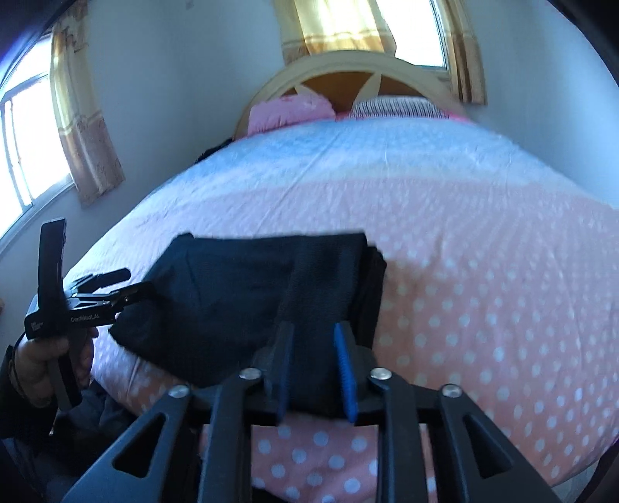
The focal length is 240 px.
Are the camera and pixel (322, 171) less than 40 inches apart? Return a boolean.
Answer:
True
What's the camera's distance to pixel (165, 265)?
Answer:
10.0 inches.
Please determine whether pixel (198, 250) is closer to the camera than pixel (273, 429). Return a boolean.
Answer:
False
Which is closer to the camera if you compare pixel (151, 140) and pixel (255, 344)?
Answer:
Pixel (255, 344).
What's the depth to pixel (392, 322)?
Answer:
6.8 inches.
